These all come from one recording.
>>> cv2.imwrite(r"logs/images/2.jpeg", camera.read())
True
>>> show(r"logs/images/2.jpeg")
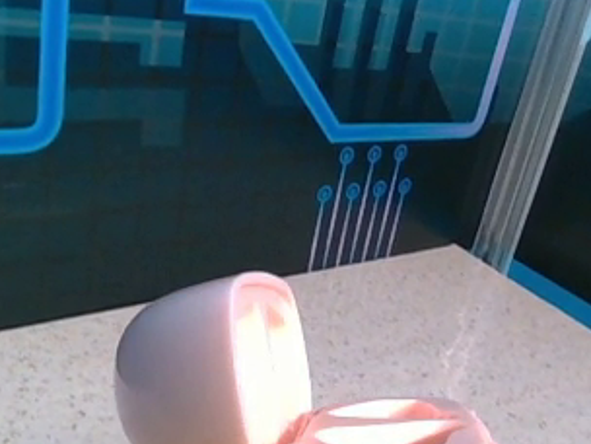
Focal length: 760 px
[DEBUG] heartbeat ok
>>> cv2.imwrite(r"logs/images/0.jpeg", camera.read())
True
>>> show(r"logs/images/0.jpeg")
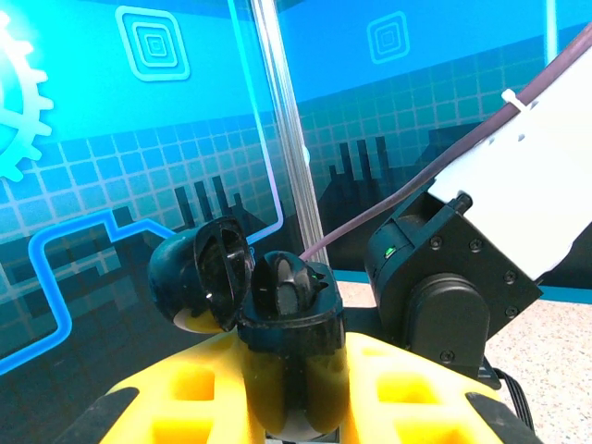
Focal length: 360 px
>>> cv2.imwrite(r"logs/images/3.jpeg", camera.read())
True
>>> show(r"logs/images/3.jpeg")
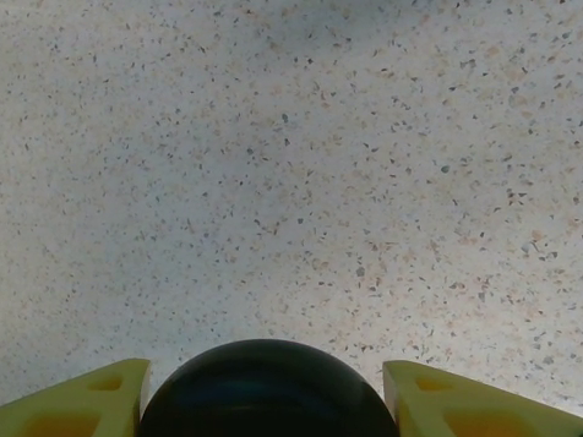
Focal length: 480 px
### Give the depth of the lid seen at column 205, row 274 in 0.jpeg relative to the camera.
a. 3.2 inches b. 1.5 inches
a. 3.2 inches

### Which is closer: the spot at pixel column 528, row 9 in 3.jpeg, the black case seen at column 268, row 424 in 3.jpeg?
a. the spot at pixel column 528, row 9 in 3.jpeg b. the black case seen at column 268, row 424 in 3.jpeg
b. the black case seen at column 268, row 424 in 3.jpeg

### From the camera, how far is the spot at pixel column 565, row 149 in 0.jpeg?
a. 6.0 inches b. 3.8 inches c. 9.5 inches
a. 6.0 inches

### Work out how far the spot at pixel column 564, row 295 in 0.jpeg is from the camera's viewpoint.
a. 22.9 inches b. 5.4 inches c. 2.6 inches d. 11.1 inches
a. 22.9 inches

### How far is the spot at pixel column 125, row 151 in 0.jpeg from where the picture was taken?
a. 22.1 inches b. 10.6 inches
a. 22.1 inches

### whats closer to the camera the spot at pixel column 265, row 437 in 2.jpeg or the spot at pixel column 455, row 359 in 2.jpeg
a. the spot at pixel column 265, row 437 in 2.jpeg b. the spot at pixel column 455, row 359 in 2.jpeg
a. the spot at pixel column 265, row 437 in 2.jpeg

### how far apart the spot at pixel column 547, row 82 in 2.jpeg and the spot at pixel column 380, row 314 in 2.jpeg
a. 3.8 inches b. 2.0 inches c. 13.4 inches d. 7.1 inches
c. 13.4 inches

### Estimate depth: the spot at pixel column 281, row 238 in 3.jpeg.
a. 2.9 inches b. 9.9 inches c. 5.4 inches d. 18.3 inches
b. 9.9 inches

